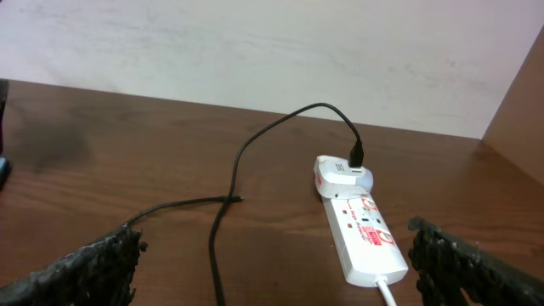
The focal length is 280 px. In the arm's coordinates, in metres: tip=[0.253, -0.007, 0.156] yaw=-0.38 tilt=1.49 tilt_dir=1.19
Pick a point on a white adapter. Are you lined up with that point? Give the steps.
White adapter: at (372, 263)
Where the gripper would land, going straight down: below the image
Gap right in the image ≈ 0.114 m
Gap up in the image ≈ 0.114 m
Image right, in the arm's axes = (cos(yaw), sin(yaw)) = (cos(-0.38), sin(-0.38)) = (0.929, -0.371)
Image up, in the arm's axes = (-sin(yaw), cos(yaw)) = (0.371, 0.929)
Move = gap right × image right + gap up × image up = 0.114 × (0.929, -0.371) + 0.114 × (0.371, 0.929) = (0.148, 0.064) m
Target = tip + move = (0.253, -0.007) + (0.148, 0.064) = (0.401, 0.057) m
Distance to move = √(0.148² + 0.064²) = 0.161 m
Lined up (within 0.02 m)? 0.161 ≥ 0.02, so no
